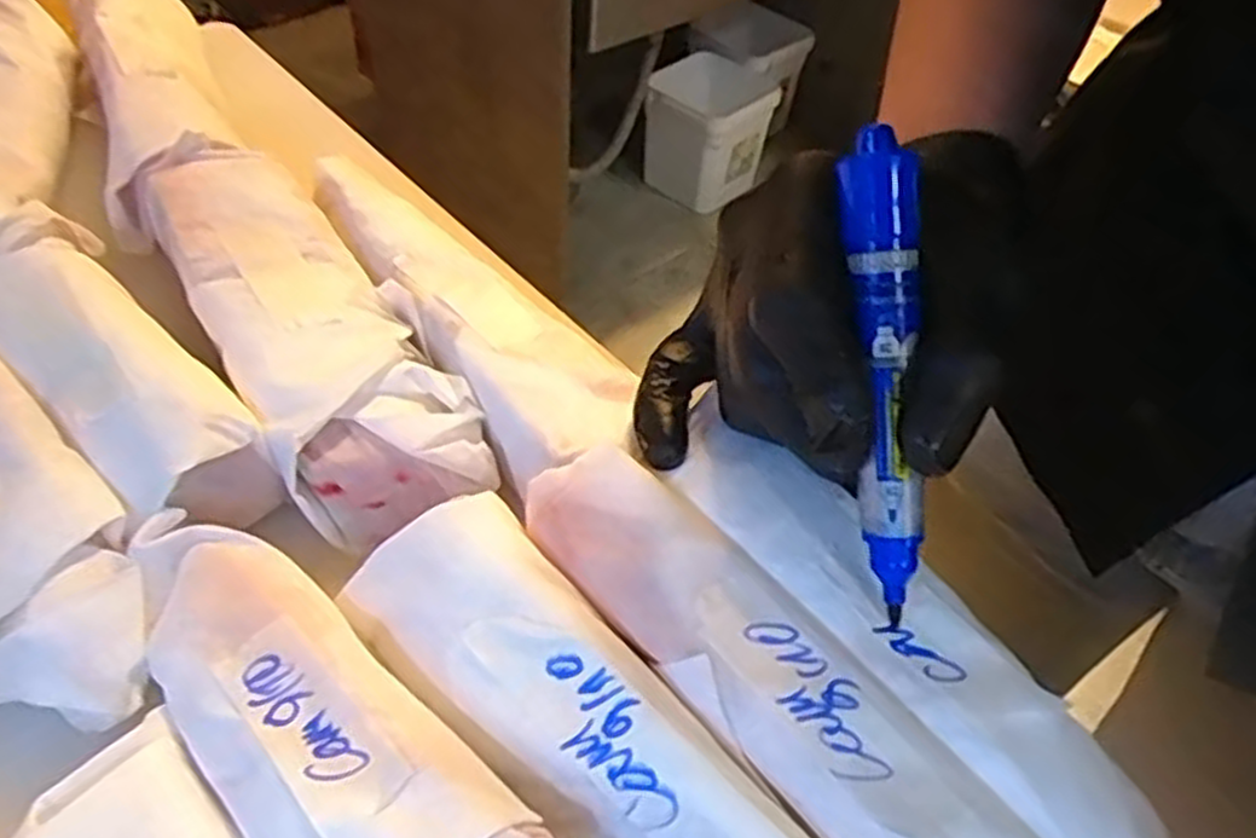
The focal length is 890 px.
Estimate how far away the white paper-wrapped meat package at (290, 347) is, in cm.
33.8
